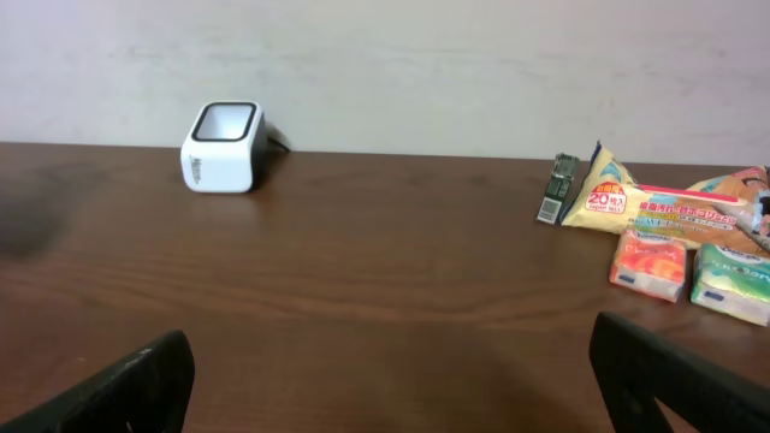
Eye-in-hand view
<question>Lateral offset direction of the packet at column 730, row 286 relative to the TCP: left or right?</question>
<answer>Right.</answer>
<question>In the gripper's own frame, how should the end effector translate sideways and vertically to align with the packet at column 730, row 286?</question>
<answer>Right: 290mm, then down: 117mm.</answer>
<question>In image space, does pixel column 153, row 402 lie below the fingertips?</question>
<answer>Yes.</answer>
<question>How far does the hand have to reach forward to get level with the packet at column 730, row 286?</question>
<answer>198mm.</answer>
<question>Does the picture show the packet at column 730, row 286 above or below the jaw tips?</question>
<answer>Above.</answer>
